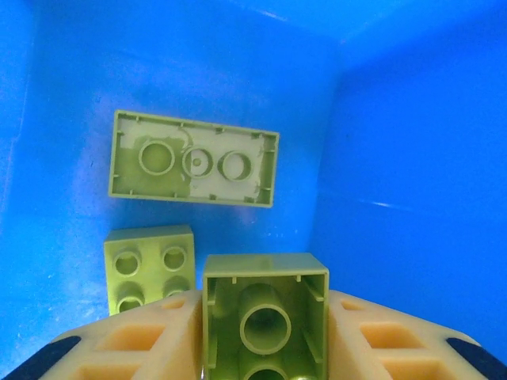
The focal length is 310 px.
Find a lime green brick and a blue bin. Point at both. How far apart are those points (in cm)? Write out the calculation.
Lime green brick: at (150, 263), depth ≈ 11.3 cm
Blue bin: at (383, 94), depth ≈ 11.6 cm
Difference in the image plane ≈ 10.6 cm
Depth difference = 11.6 - 11.3 = 0.3 cm
Straight-line distance = √(difference in the image plane² + depth difference²) = √(10.6² + 0.3²) = 10.6 cm
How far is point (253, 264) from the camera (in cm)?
8.4
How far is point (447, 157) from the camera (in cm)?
8.7
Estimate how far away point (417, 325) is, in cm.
6.7
